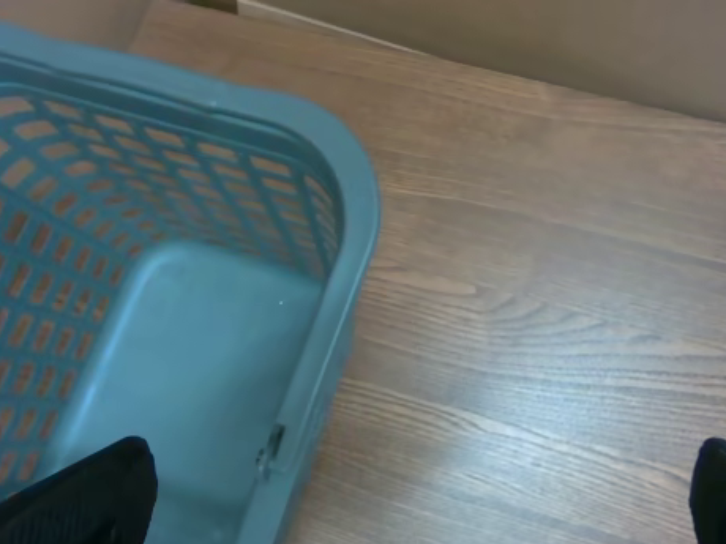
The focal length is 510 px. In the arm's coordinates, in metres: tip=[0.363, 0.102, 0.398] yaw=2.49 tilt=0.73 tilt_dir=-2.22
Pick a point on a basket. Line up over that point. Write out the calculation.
Basket: at (144, 210)
Where the gripper would land: (411, 436)
Offset right in the picture ≈ -0.233 m
Offset up in the picture ≈ 0.187 m
Picture right, in the arm's axes = (cos(yaw), sin(yaw)) = (cos(2.49), sin(2.49)) = (-0.795, 0.606)
Picture up, in the arm's axes = (-sin(yaw), cos(yaw)) = (-0.606, -0.795)
Move = offset right × picture right + offset up × picture up = -0.233 × (-0.795, 0.606) + 0.187 × (-0.606, -0.795) = (0.072, -0.290) m
Goal = tip + move = (0.363, 0.102) + (0.072, -0.290) = (0.435, -0.188) m
Length of the move = √(0.072² + (-0.290)²) = 0.299 m
Lined up to begin with (within 0.02 m)? 0.299 ≥ 0.02, so no
